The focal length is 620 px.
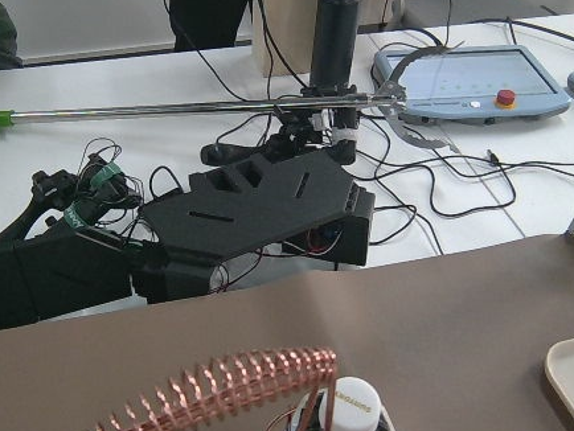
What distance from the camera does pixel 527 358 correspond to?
60.1cm

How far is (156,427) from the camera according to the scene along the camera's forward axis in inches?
7.16

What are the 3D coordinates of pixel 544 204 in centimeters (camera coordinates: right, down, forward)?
(37.7, -1.6, 92.9)

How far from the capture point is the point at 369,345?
1.968 ft

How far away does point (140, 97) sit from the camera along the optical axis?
1.077m

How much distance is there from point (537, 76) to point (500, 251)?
1.855 ft

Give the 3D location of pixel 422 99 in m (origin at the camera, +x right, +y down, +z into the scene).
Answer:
(0.229, -0.196, 1.061)

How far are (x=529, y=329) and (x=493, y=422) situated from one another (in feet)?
0.386

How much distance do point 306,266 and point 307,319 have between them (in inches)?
7.78

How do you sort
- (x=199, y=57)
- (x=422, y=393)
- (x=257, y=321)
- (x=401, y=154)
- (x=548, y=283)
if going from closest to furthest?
(x=422, y=393), (x=257, y=321), (x=548, y=283), (x=401, y=154), (x=199, y=57)

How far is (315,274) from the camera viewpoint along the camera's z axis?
0.654 m

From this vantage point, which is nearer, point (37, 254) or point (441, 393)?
point (441, 393)

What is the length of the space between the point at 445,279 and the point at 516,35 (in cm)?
84.5

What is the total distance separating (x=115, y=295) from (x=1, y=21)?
91.3cm

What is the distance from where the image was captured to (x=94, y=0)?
229.3 centimetres

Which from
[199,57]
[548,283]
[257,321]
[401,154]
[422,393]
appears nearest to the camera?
[422,393]

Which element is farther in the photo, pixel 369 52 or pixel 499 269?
pixel 369 52

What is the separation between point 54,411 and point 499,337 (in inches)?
16.70

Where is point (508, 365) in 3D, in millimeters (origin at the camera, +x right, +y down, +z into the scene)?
(209, 142, 595)

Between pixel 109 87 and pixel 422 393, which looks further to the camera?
pixel 109 87

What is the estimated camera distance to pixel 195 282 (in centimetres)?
62.9

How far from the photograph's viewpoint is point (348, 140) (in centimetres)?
92.2

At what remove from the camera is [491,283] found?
0.668 metres
